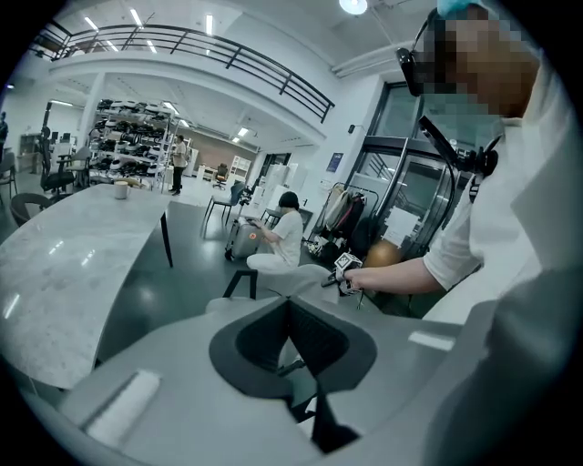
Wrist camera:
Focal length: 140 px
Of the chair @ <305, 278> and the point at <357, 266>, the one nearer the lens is the point at <357, 266>.
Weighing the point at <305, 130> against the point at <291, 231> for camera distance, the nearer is the point at <291, 231>.
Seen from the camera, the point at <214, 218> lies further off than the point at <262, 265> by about 1.18 m.
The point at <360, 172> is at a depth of 2.25 m.
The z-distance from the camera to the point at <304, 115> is 2.48 m.
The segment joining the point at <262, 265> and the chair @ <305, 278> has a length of 0.69 m.
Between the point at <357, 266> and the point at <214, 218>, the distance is 2.62 m.
